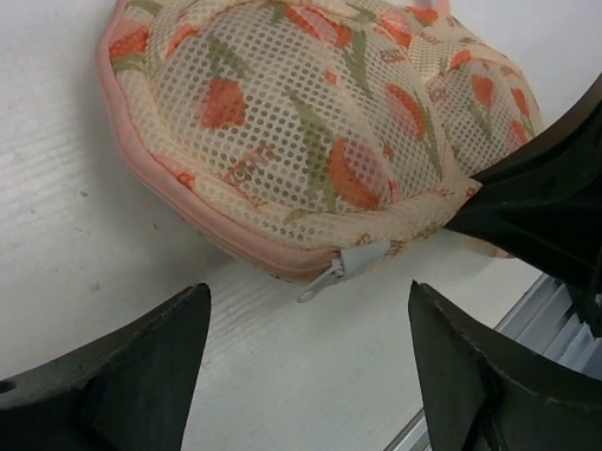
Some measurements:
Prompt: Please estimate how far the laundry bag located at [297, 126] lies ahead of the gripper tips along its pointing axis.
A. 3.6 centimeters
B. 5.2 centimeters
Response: B.

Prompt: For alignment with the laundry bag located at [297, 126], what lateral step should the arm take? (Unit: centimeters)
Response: Left by 0.7 centimeters.

